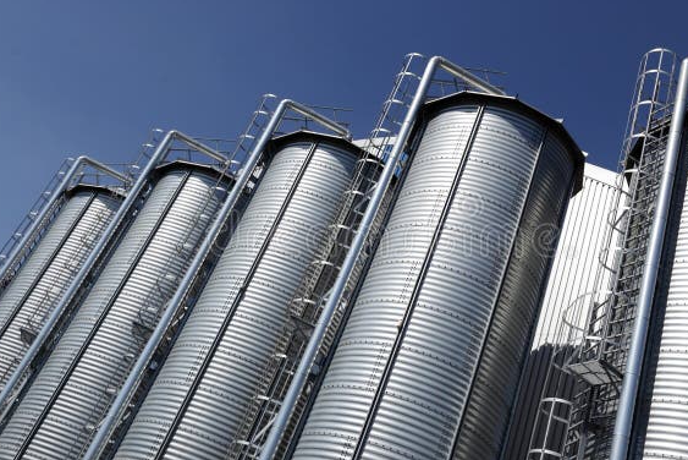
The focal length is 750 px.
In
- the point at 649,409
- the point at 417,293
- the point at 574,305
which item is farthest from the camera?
the point at 574,305

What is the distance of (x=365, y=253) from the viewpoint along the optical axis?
23090 millimetres

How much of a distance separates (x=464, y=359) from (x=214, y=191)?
15.2 meters

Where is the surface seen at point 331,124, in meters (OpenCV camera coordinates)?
(-0.47, -4.15, 29.68)

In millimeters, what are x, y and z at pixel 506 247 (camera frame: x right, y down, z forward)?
(4519, 492, 20743)

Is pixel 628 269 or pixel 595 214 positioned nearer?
pixel 628 269

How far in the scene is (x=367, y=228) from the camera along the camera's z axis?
2211cm

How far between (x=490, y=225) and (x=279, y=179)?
9.45 meters

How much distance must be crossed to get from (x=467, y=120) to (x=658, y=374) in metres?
9.83

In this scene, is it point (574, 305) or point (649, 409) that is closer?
point (649, 409)

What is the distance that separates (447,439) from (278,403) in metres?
5.98

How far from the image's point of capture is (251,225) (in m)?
26.4

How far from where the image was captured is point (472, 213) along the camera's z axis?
21.1m

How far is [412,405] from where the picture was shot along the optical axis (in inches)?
705

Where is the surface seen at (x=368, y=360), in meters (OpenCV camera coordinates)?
(0.62, 3.26, 18.94)

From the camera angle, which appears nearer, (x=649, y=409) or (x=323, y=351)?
(x=649, y=409)

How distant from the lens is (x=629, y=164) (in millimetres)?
23232

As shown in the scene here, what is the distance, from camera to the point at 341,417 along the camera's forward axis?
18132 mm

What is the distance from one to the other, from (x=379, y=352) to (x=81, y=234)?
20.6m

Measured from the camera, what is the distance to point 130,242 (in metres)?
30.3

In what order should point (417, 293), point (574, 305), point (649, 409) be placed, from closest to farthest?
point (649, 409)
point (417, 293)
point (574, 305)

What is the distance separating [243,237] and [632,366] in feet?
46.2

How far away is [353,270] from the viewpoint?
22744mm
